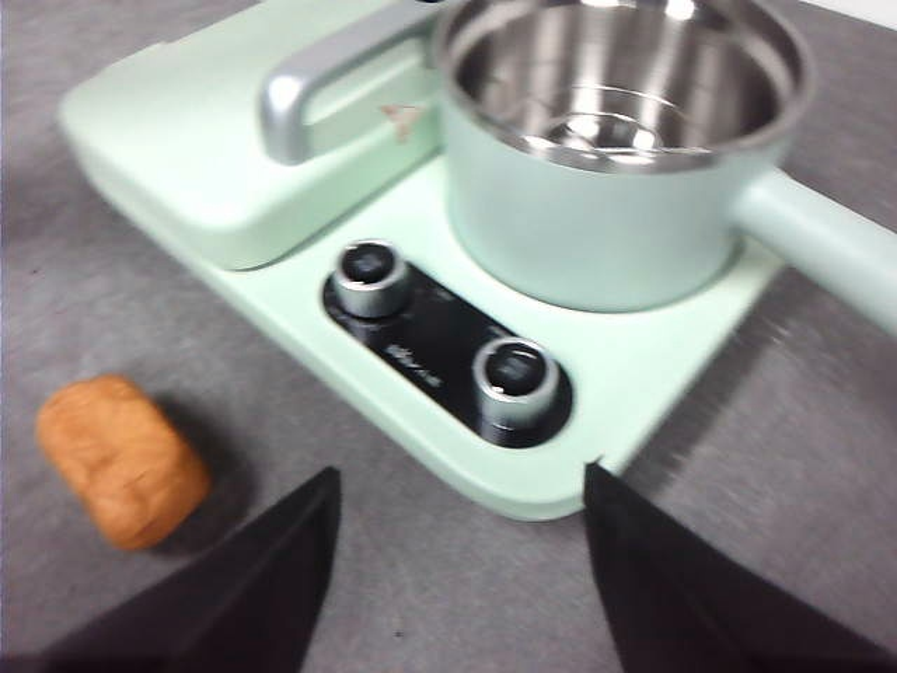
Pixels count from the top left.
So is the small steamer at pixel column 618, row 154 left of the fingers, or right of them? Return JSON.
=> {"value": "right"}
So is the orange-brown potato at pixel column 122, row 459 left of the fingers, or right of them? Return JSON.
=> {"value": "left"}
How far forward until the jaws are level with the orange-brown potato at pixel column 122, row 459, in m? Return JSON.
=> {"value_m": 0.120}
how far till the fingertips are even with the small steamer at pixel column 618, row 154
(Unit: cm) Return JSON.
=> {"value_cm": 13.1}
